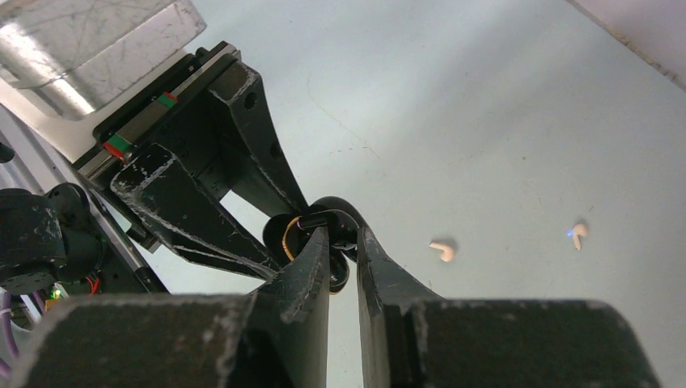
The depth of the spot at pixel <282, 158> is 17.7cm.
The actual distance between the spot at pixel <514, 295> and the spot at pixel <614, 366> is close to 44.4cm.
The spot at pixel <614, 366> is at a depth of 3.1cm.
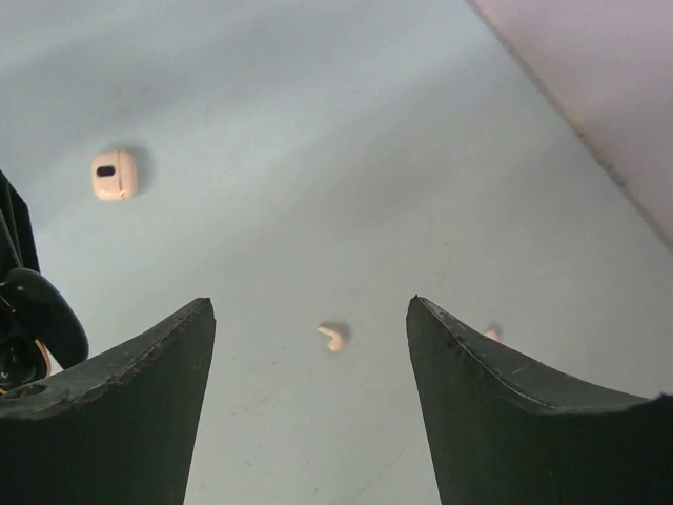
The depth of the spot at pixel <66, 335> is 17.5cm.
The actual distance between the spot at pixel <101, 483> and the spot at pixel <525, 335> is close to 51.8cm.
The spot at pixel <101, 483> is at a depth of 6.8cm.
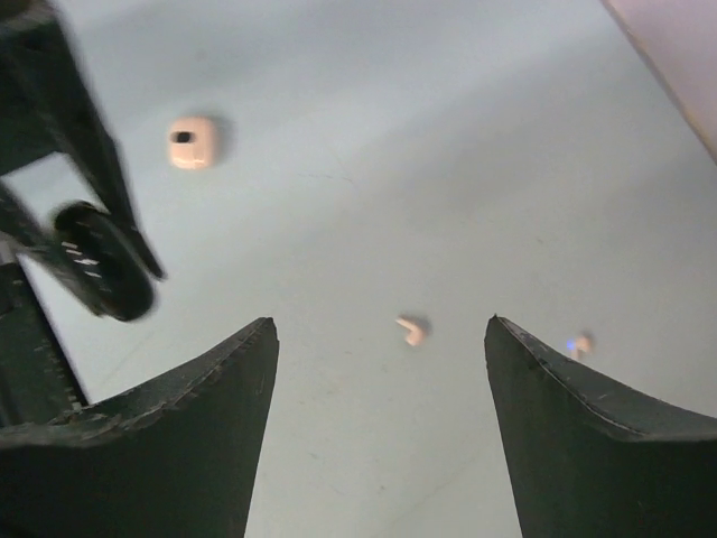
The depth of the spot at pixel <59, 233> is 19.3cm.
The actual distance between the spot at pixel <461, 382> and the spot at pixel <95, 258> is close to 35.8cm.
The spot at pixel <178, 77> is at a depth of 50.9cm.
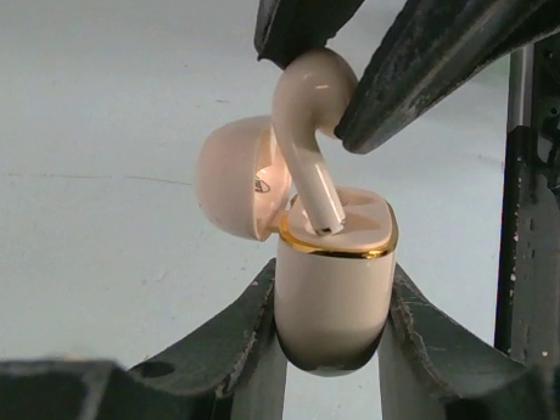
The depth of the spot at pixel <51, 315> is 34.5cm.
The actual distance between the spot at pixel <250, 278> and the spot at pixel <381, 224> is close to 27.2cm.
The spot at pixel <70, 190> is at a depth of 36.5cm.
